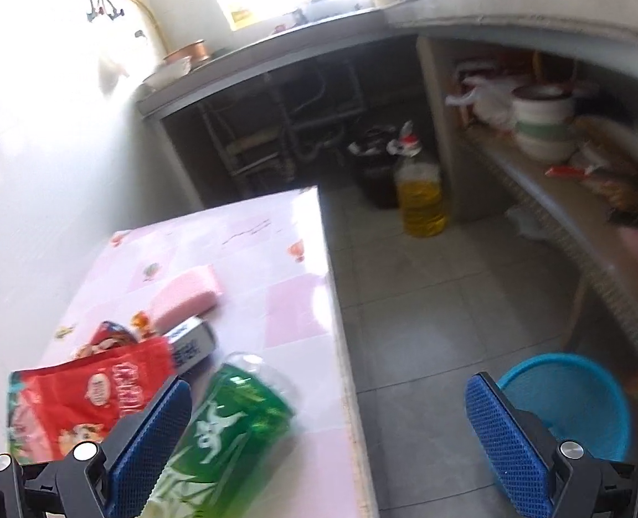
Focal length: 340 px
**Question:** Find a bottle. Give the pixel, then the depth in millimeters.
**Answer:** <221, 454>, 188 mm

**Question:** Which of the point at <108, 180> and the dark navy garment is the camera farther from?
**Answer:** no dark navy garment in view

